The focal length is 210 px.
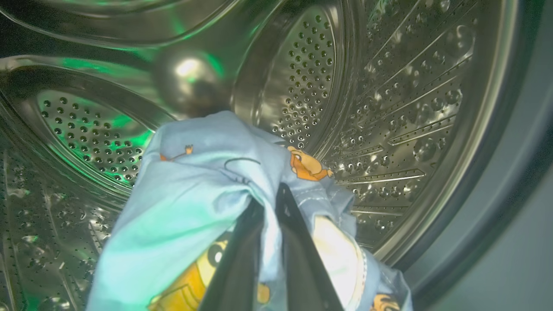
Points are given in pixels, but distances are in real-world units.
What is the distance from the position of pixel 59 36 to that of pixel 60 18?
0.02m

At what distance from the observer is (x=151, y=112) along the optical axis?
0.31 m

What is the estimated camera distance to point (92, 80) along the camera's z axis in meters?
0.27

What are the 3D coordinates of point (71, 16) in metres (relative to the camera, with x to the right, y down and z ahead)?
(-0.246, -0.180, 0.228)

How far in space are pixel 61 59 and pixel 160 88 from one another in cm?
12.2

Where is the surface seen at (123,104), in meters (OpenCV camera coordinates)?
(-0.223, -0.090, 0.293)

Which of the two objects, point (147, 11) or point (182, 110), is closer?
point (147, 11)

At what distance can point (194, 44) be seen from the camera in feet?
0.93

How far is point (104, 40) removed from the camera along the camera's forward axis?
25.5 centimetres

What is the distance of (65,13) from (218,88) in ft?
0.64

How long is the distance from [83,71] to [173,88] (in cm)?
11.5

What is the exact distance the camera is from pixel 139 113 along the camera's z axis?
30.4 centimetres

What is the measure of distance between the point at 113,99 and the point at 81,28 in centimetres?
9.0

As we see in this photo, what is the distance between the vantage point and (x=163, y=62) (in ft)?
0.93

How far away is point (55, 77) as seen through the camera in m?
0.26

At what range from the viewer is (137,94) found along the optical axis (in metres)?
0.29

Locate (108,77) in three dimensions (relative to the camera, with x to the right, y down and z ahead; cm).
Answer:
(-23.2, -12.4, 27.5)

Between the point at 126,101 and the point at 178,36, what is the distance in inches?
4.67

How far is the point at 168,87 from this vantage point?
0.976ft
